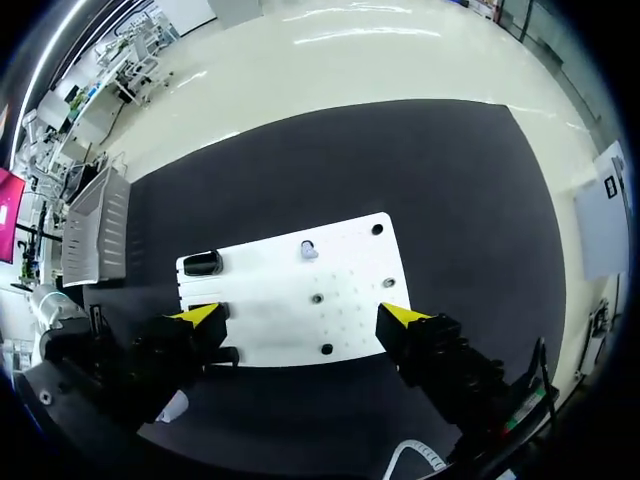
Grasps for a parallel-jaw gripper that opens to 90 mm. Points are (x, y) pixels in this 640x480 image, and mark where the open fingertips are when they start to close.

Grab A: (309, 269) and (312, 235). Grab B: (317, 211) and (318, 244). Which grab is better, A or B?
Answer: A

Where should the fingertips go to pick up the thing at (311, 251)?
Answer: [[302, 266], [321, 241]]

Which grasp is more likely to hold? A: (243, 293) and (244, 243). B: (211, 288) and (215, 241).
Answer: B

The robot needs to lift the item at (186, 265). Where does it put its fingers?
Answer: [[208, 247], [210, 284]]

